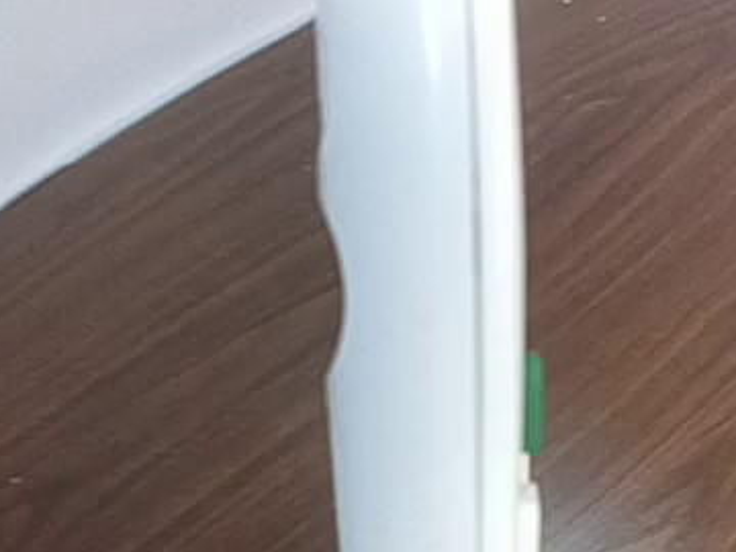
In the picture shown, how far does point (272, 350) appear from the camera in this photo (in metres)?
0.330

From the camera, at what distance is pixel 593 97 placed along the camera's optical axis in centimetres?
40.8

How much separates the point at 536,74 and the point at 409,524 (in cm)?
41.7

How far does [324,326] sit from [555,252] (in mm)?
121

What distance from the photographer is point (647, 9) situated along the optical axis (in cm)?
46.5

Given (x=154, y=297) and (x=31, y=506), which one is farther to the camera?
(x=154, y=297)

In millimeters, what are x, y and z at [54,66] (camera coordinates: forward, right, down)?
(456, -231, -154)

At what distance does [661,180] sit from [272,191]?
0.222 meters

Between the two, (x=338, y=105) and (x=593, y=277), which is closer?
(x=338, y=105)

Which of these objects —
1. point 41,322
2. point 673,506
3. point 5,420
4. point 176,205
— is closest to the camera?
point 673,506

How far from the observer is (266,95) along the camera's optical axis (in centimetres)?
46.6

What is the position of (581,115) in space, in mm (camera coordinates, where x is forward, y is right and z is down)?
(399, 129, -99)

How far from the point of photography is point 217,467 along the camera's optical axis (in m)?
0.297

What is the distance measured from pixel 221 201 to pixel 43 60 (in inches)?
7.56

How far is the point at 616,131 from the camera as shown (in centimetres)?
38.4

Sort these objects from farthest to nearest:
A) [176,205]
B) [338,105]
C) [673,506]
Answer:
1. [176,205]
2. [673,506]
3. [338,105]

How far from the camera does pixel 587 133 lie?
15.25 inches

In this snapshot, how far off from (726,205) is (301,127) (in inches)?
10.31

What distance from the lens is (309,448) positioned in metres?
0.295

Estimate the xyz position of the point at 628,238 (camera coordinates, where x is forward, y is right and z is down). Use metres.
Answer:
(0.335, 0.133, -0.020)

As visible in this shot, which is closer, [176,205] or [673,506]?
[673,506]

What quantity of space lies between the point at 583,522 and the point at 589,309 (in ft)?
0.341

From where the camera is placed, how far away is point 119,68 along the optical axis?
0.487 metres
